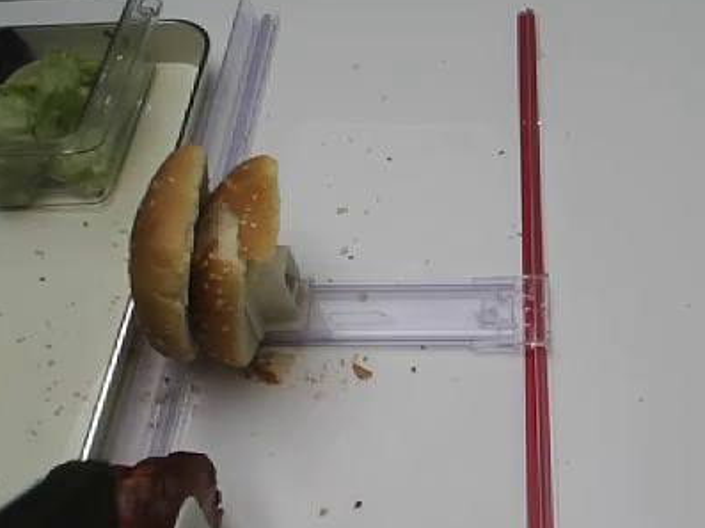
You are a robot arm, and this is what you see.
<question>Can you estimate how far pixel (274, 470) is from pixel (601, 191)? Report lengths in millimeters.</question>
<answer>217</answer>
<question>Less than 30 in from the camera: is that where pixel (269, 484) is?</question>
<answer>yep</answer>
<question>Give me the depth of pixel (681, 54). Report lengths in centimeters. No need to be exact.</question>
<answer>50</answer>
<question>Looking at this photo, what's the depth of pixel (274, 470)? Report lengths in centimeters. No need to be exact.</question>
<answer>37</answer>
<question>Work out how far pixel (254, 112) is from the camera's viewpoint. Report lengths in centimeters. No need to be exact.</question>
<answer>52</answer>
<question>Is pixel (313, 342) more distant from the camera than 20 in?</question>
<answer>nope</answer>
